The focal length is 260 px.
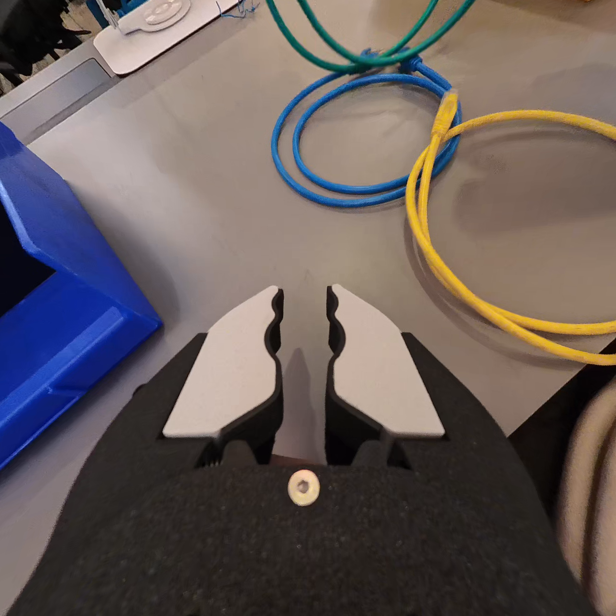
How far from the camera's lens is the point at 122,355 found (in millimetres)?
174

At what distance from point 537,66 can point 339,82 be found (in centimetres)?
17.4

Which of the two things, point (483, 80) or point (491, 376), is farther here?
point (483, 80)

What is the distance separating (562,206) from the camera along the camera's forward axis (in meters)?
0.178

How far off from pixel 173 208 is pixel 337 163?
0.162 meters

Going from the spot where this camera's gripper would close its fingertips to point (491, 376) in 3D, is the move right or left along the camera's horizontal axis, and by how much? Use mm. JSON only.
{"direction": "right", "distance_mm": 109}

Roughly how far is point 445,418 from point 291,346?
0.412 feet

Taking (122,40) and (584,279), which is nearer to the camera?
(584,279)

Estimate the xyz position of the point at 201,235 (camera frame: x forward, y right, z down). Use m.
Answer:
(0.234, -0.096, -0.066)

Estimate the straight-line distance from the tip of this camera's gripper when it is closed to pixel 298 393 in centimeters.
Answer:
7.1

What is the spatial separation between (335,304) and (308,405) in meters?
0.084

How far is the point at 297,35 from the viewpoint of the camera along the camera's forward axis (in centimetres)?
31.3

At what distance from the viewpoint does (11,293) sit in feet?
0.768

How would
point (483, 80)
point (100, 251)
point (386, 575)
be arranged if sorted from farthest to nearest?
point (483, 80), point (100, 251), point (386, 575)

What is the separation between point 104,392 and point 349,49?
41.2 cm

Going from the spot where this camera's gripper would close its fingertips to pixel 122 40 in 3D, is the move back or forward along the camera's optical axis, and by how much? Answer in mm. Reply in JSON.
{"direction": "forward", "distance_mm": 252}

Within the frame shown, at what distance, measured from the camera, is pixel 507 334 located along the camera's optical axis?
15.7 cm

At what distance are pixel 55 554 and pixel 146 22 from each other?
2.023 ft

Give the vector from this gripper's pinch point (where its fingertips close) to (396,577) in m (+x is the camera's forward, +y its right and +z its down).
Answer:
(-0.104, 0.015, 0.050)

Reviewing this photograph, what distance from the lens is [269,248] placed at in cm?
21.4

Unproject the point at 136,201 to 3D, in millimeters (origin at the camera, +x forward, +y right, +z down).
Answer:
(267, -178, -111)

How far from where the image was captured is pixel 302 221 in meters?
0.217

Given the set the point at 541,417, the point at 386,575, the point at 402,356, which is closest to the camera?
the point at 386,575

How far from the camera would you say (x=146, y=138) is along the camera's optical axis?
30.2cm

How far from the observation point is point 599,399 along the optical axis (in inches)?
5.88

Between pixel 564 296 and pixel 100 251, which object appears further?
pixel 100 251

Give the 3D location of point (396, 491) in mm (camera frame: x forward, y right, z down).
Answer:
(48, 17, 34)
